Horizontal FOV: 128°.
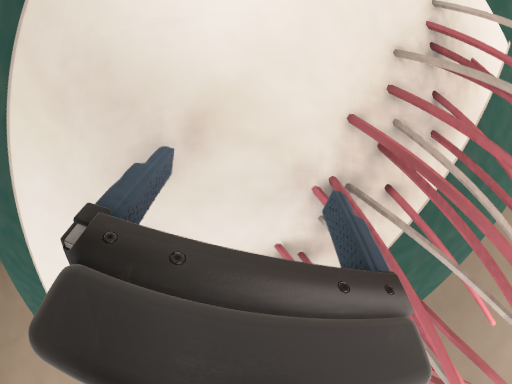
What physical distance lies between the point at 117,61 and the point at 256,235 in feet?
0.626

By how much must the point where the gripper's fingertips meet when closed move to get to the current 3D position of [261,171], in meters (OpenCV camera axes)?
(0.006, -0.009, 0.028)

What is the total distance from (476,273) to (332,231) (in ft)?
6.641

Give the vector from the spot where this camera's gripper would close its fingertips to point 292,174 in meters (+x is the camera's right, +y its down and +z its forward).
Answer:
(0.032, -0.007, 0.031)

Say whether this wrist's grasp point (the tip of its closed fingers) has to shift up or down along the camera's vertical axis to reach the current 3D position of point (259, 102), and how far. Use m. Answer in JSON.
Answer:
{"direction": "up", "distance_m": 0.055}

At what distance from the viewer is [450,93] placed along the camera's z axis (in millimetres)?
149

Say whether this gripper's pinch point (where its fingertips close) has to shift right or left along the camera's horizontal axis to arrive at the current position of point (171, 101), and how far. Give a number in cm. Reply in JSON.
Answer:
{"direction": "left", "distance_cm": 5.7}

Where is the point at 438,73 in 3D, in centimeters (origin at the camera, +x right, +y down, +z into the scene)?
(16.4, -10.6, 13.9)

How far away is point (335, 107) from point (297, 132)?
0.116ft

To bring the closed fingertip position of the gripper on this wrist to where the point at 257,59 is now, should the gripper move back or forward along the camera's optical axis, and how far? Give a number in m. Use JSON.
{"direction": "back", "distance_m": 0.018}

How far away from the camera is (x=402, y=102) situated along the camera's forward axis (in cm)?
15.5

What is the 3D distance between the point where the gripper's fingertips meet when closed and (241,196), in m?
0.041

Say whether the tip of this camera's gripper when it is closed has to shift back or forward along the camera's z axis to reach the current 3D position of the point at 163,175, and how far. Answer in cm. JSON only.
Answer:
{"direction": "back", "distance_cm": 2.3}

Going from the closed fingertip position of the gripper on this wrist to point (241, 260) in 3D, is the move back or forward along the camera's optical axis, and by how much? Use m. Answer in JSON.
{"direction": "back", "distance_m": 0.089}

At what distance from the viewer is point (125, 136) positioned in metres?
0.153

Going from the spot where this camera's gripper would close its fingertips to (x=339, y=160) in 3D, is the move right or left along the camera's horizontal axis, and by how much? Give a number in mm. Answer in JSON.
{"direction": "right", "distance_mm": 71}

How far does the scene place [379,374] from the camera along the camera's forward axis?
3.8cm

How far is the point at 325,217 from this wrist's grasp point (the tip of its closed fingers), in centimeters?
5.7

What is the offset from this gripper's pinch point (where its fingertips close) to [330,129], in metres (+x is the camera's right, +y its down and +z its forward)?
(0.059, -0.041, 0.013)

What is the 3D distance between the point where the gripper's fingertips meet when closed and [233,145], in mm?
34
